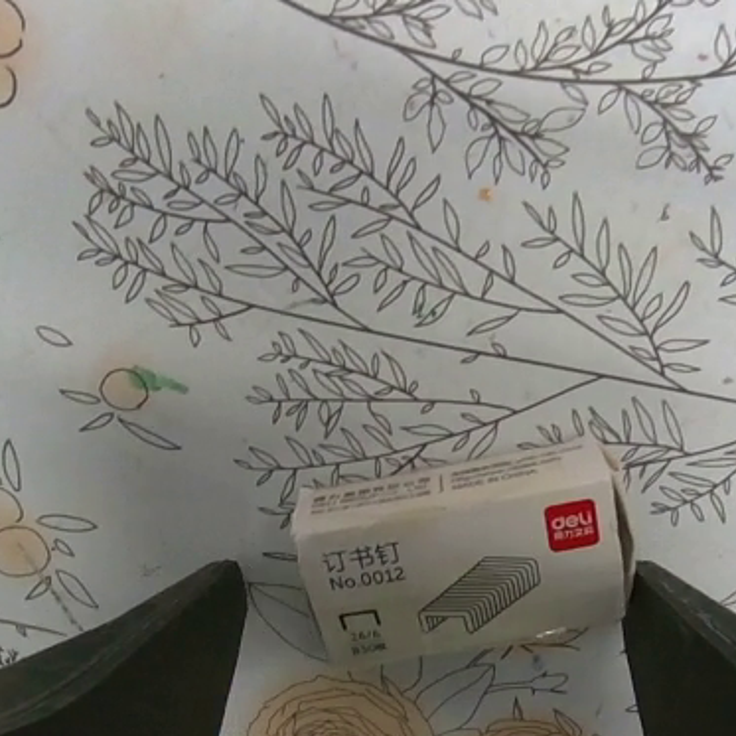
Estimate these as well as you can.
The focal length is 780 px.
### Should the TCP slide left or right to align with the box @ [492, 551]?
right

